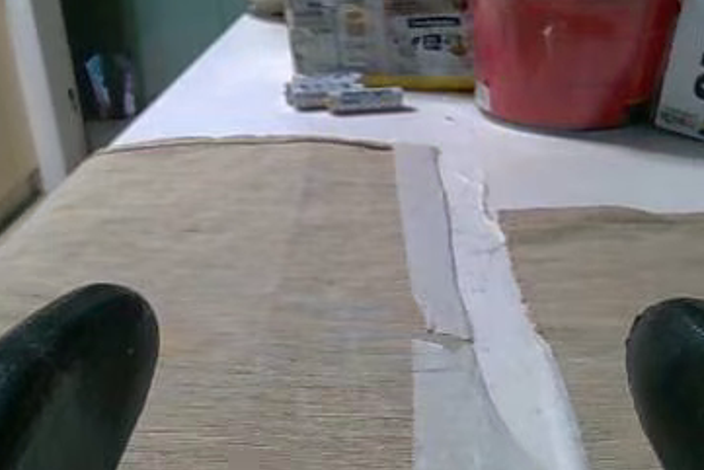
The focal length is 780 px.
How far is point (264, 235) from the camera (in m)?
0.332
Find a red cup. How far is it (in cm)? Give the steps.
Position in the image: (570, 30)
Opposite edges: (474, 45), (668, 37)
Span in pixels = √((668 - 474)² + (45 - 37)²) = 194 px
Actual span ≈ 10.4 cm
Distance = focal length × actual span / span in pixels = 780 × 10.4 / 194 = 41.8 cm
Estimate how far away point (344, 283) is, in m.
0.292
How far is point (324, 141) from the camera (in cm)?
43.0
